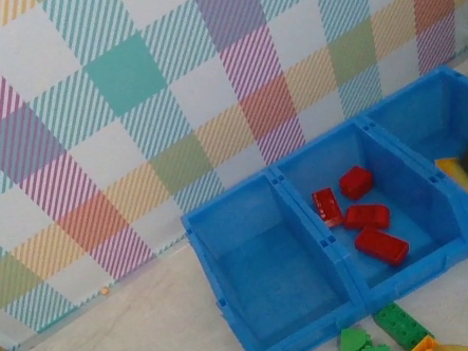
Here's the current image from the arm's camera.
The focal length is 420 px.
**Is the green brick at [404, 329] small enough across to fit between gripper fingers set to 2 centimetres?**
no

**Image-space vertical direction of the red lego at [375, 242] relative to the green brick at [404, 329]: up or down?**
up

